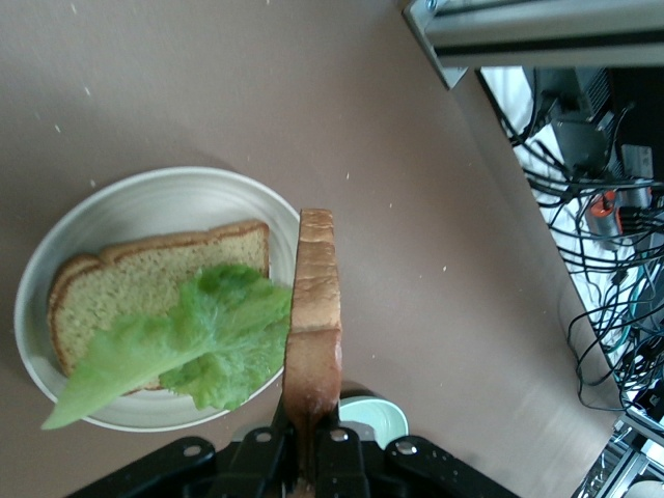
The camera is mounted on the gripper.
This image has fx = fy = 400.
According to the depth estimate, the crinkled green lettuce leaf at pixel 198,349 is 10.2 inches from the camera.
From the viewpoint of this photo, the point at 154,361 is 9.5 inches away.
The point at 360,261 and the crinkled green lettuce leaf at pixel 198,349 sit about 6.9 inches from each other.
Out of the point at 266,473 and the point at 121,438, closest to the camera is the point at 266,473.
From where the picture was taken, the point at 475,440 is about 25.9 inches away.
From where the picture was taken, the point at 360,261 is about 15.0 inches away.
